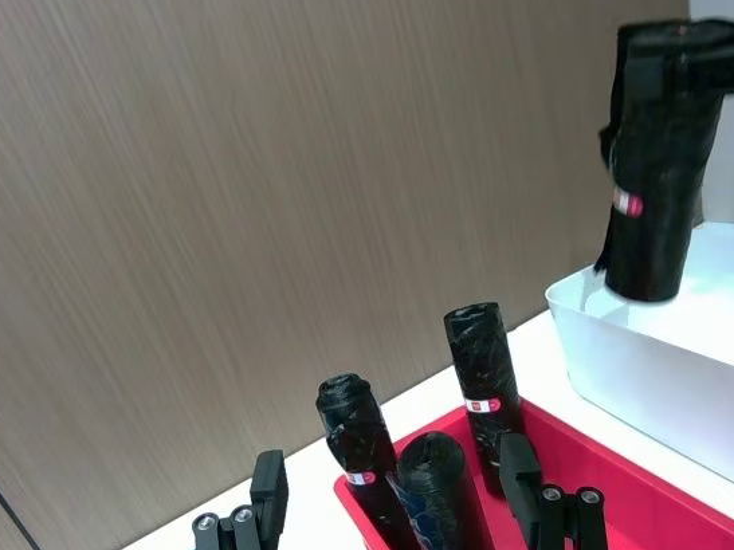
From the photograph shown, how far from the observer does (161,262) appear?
50.3cm

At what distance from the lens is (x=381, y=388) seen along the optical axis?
63.6 cm

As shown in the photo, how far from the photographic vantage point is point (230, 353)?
546mm

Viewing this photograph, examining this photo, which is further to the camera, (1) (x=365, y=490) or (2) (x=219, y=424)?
(2) (x=219, y=424)

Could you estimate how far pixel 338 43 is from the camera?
1.787 ft

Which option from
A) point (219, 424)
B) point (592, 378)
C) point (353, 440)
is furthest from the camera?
point (219, 424)

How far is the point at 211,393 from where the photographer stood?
0.543 metres

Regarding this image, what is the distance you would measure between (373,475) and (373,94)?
1.278 ft

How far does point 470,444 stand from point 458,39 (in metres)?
0.442

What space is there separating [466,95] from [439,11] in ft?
0.315

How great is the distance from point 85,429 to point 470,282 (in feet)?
1.493

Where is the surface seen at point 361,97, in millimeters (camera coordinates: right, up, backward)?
(-6, 189, -565)

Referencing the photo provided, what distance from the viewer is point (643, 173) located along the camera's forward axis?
0.296 metres

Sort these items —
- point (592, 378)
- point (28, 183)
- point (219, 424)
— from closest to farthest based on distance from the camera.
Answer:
point (28, 183), point (592, 378), point (219, 424)

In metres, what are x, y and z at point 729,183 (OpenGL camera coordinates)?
(0.534, 0.136, -0.771)

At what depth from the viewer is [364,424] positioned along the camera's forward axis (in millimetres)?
368

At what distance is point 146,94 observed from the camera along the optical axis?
1.560 feet

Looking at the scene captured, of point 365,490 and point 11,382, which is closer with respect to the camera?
point 365,490

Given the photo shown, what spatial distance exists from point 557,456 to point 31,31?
54.4cm

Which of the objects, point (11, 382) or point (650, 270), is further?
point (11, 382)

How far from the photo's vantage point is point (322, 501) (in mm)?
510

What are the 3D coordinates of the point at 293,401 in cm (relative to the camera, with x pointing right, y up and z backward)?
(-8.2, -14.1, -58.6)
